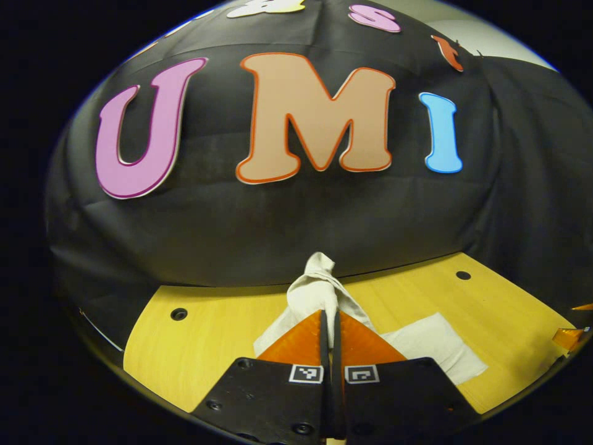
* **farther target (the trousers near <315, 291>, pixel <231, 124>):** pixel <231, 124>
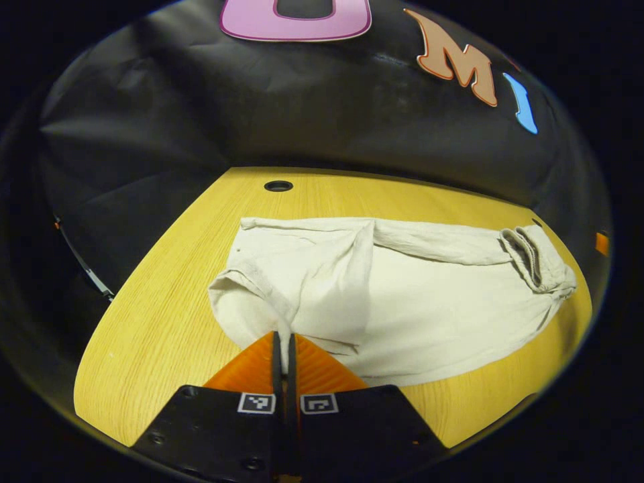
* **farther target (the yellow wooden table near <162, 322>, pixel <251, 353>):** the yellow wooden table near <162, 322>
